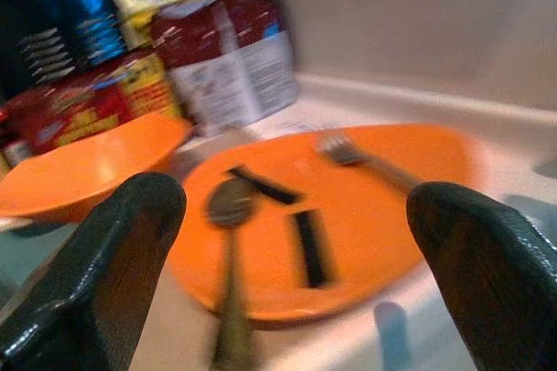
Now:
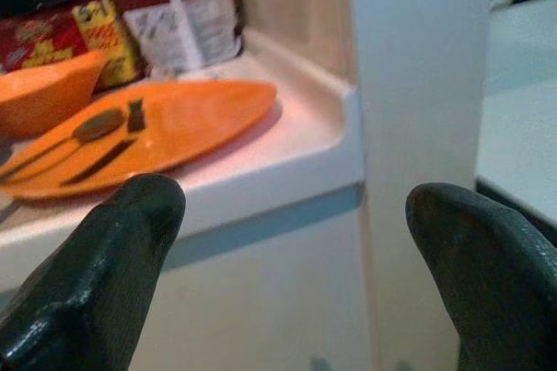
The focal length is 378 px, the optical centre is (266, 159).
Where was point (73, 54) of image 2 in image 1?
[119, 122]
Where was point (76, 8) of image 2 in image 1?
[119, 69]
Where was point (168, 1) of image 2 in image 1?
[225, 52]
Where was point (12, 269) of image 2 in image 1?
out of view
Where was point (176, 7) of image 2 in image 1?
[234, 58]
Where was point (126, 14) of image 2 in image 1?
[179, 70]
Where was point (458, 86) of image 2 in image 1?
out of view
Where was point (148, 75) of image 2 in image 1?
[199, 135]
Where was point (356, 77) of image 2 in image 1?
out of view
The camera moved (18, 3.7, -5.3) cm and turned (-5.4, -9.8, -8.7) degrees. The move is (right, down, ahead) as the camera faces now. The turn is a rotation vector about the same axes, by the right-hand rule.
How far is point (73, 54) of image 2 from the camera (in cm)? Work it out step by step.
In image 1: (119, 122)
Lens distortion: small
Without the rotation = (119, 122) rotated by (5.4, 9.8, 8.7) degrees = (197, 72)
Parallax in x = 197 − 73 = 124 px
Pixels from centre = 197 − 266 = -69 px
Depth = (focal length × move right − pixels from centre × move ahead) ÷ parallax = (378 × 18 − (-69) × (-5.3)) ÷ 124 = (6804 − 365.7) ÷ 124 = 6438.3 ÷ 124 = 51.9 cm
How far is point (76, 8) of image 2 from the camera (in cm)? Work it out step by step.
In image 1: (119, 69)
Lens distortion: small
Without the rotation = (119, 69) rotated by (5.4, 9.8, 8.7) degrees = (203, 19)
Parallax in x = 203 − 76 = 127 px
Pixels from centre = 203 − 266 = -63 px
Depth = (focal length × move right − pixels from centre × move ahead) ÷ parallax = (378 × 18 − (-63) × (-5.3)) ÷ 127 = (6804 − 333.9) ÷ 127 = 6470.1 ÷ 127 = 50.9 cm
